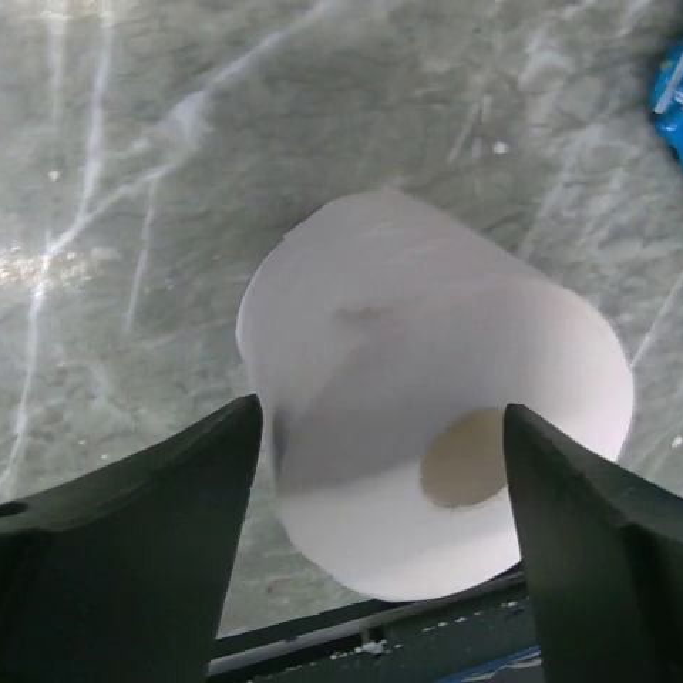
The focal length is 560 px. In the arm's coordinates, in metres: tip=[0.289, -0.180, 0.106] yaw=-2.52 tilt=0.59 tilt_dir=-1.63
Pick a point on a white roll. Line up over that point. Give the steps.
White roll: at (393, 330)
Where the gripper would land: (380, 411)
Offset right in the image ≈ 0.001 m
Offset up in the image ≈ 0.027 m
Image right, in the arm's axes = (cos(yaw), sin(yaw)) = (cos(-2.52), sin(-2.52)) = (-0.813, -0.582)
Image up, in the arm's axes = (-sin(yaw), cos(yaw)) = (0.582, -0.813)
Move = offset right × image right + offset up × image up = 0.001 × (-0.813, -0.582) + 0.027 × (0.582, -0.813) = (0.015, -0.023) m
Goal = tip + move = (0.289, -0.180) + (0.015, -0.023) = (0.304, -0.203) m
Distance to move = √(0.015² + (-0.023)²) = 0.027 m
Lined up before moving (within 0.02 m)? 0.027 ≥ 0.02, so no
